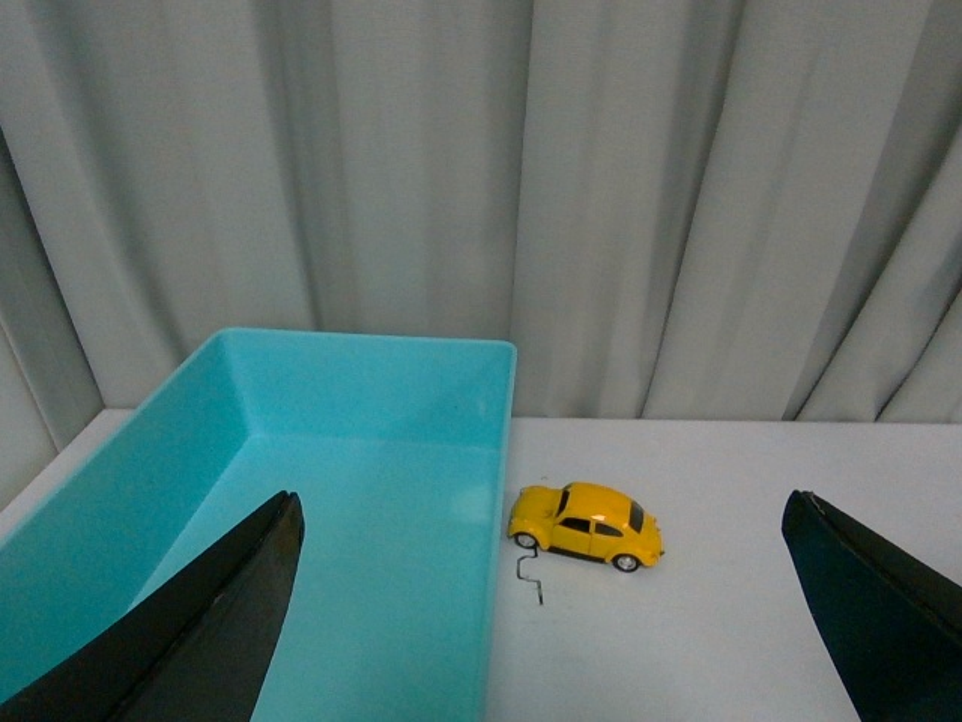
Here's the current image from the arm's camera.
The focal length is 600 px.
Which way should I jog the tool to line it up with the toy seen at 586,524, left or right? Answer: right
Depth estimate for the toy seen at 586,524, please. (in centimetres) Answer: 40.0 cm
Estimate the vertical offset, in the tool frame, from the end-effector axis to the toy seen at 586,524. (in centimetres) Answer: 22.0 cm down
